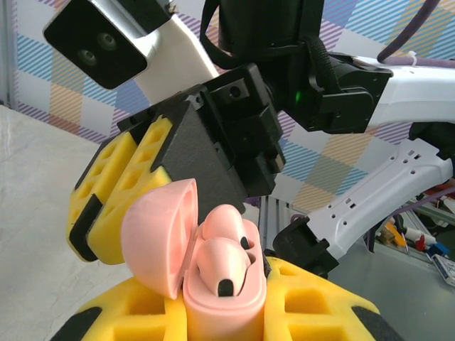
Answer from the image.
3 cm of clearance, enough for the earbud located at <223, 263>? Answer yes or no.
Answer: Yes
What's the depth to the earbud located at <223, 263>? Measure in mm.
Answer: 62 mm
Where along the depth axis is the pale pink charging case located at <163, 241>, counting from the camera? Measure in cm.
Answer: 6 cm
